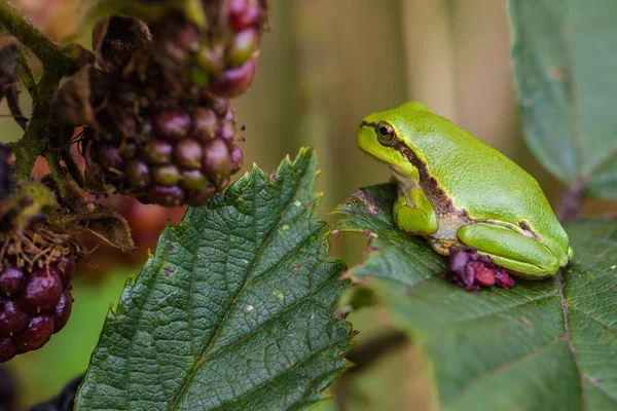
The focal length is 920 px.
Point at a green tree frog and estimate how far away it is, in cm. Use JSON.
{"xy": [464, 192], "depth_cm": 13.8}
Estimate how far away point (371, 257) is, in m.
0.109
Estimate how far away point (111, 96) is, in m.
0.102
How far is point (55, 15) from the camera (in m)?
0.157
